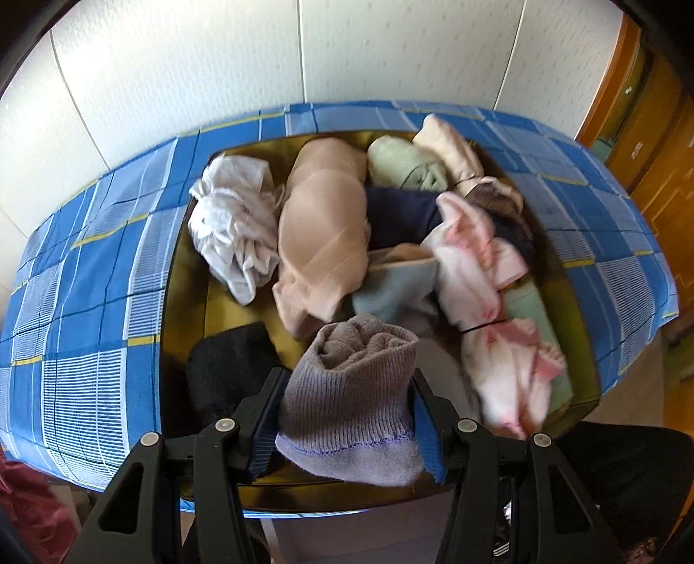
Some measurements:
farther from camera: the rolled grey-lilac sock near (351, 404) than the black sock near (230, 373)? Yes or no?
no
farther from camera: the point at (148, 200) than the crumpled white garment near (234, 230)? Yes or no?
yes
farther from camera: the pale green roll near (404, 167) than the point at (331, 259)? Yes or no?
yes
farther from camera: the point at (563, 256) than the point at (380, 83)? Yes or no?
no
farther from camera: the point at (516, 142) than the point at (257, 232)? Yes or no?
yes
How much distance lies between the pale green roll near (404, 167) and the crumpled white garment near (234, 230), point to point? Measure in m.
Taking depth into account, the pale green roll near (404, 167) and the crumpled white garment near (234, 230) are 0.137m apart.
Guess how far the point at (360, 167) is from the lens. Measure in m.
Relative to the camera, the point at (360, 167) sits at a depth of 0.203m.
